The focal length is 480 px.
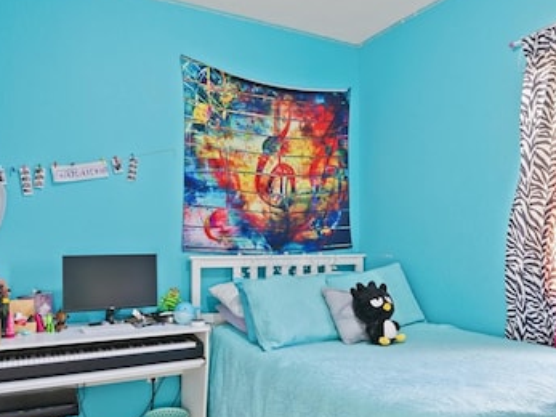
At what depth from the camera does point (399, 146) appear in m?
3.50

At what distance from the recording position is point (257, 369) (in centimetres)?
230

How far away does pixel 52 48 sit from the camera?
2.71 m

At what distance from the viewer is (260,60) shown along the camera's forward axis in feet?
11.3

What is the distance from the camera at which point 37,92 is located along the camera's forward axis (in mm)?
2654

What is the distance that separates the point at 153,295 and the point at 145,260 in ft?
0.70

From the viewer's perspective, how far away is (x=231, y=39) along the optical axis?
333cm

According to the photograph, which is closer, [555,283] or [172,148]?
[555,283]

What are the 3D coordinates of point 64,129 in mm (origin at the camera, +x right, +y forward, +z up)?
(-1242, 2716, 456)

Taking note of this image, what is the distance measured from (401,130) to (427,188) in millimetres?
488

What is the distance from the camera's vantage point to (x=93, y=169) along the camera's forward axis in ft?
9.08

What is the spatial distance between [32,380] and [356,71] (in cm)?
315

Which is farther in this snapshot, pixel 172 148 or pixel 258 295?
pixel 172 148

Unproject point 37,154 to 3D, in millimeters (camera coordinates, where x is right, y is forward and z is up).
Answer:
(-1364, 2628, 300)

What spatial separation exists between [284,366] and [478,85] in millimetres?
2022

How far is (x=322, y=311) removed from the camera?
266cm

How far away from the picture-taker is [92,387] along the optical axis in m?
2.68

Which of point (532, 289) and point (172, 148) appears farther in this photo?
point (172, 148)

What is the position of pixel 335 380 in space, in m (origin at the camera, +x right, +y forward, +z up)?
(0.23, 1.89, -0.70)

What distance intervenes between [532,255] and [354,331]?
3.24 ft

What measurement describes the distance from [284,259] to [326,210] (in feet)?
1.80
